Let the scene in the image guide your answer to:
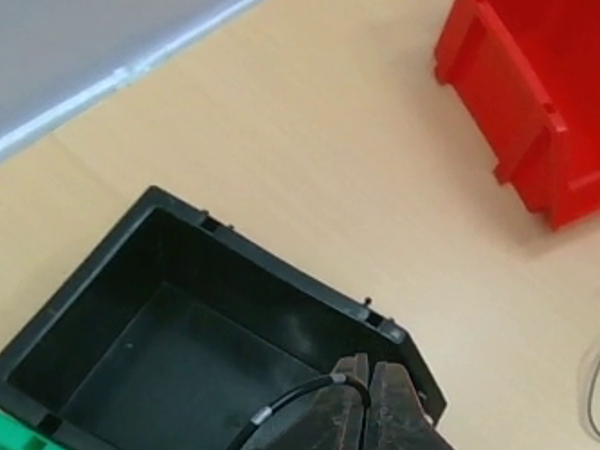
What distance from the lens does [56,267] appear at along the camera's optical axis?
1.333ft

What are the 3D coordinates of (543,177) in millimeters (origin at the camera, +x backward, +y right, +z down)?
(-439, 155, -31)

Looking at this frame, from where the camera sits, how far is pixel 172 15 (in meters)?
0.484

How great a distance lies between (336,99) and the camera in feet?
1.619

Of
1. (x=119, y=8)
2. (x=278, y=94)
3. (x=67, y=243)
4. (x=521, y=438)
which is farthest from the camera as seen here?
(x=278, y=94)

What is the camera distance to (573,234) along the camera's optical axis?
46.4 centimetres

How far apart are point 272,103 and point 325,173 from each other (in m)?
0.062

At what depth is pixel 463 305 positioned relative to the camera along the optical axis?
42.6 cm

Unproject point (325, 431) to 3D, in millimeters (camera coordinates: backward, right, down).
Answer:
(-98, 4, 29)

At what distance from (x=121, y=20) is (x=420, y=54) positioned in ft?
0.683

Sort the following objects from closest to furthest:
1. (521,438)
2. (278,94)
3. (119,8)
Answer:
(521,438)
(119,8)
(278,94)

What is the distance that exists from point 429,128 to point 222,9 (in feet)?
0.543

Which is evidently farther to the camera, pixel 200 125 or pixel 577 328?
pixel 200 125

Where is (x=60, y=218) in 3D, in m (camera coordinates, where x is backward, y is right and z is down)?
(-0.422, -0.133, -0.002)

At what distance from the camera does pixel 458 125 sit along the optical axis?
498 millimetres

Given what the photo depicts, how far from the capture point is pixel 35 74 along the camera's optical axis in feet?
1.403

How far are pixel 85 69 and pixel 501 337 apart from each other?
0.301 meters

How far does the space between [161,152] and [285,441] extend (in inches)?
14.73

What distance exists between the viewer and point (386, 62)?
1.697 ft

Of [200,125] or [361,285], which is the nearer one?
[361,285]

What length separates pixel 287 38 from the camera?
0.515 m

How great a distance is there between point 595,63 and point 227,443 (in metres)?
0.371

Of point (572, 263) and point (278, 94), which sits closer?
point (572, 263)
